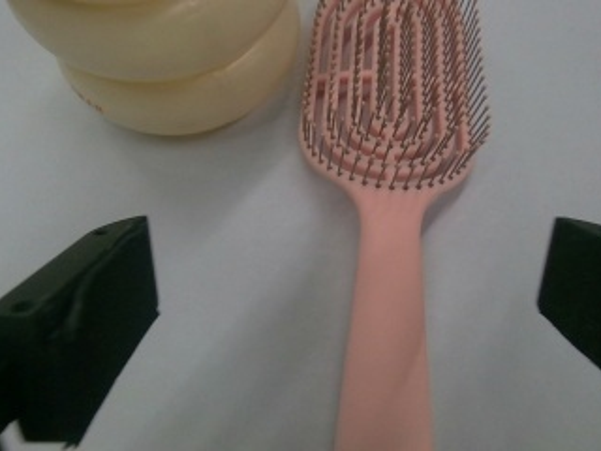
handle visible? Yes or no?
yes
